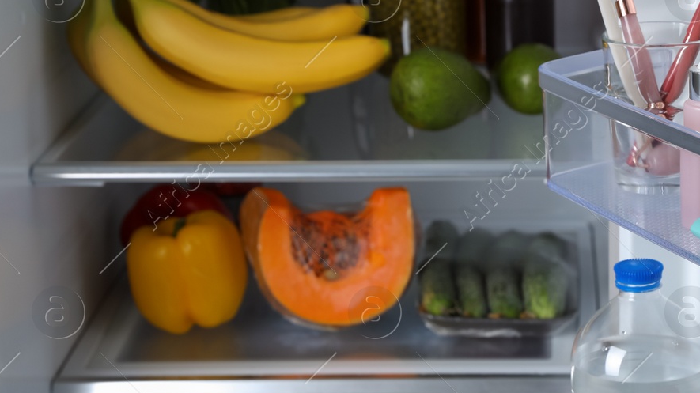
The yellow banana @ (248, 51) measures four centimetres across.
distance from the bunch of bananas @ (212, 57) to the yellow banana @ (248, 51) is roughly three centimetres
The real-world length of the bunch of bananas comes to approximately twenty-four centimetres.
